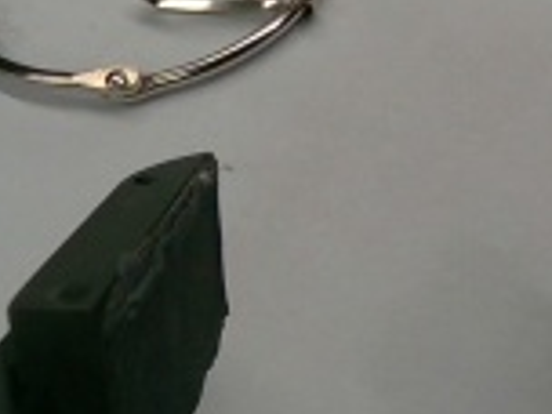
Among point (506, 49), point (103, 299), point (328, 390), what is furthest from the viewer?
point (506, 49)

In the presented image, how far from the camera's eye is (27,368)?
69 mm

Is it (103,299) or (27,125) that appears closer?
(103,299)

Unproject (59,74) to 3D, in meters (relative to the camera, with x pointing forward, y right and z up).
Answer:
(0.167, -0.043, 0.027)

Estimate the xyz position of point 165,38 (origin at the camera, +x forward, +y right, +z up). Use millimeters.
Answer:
(173, -23, 36)

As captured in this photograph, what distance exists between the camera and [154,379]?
7.5 cm

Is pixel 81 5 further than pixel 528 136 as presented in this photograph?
Yes

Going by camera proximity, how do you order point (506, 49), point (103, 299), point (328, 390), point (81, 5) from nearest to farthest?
point (103, 299) → point (328, 390) → point (506, 49) → point (81, 5)

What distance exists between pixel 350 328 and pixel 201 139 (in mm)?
50

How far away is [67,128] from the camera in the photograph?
0.166 metres

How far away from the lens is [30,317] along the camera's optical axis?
0.067 m

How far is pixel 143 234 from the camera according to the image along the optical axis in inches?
3.04

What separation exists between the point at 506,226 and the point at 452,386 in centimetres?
3.0

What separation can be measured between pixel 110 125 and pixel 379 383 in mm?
76

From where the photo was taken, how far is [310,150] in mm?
153

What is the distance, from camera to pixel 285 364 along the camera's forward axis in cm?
13.3

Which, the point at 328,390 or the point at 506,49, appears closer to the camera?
the point at 328,390

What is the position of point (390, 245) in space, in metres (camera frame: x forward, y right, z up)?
(0.140, 0.021, -0.007)

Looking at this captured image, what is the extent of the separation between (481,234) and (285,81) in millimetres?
52

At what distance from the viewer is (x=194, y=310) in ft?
0.280

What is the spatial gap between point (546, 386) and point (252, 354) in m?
0.048

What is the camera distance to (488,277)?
13.3 cm
